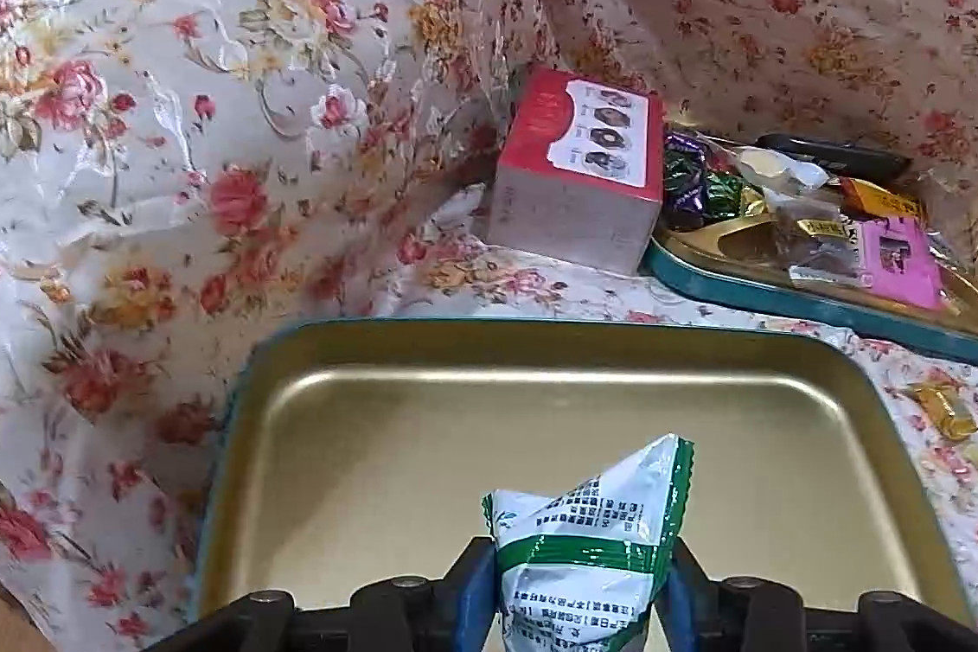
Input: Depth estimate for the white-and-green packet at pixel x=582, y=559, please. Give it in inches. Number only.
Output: 5.2
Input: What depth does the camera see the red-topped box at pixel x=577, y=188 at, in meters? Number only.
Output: 0.363
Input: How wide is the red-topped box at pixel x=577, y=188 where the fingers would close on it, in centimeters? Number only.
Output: 9.7
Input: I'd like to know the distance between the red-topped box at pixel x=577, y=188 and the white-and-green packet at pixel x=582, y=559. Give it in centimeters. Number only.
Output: 28.0
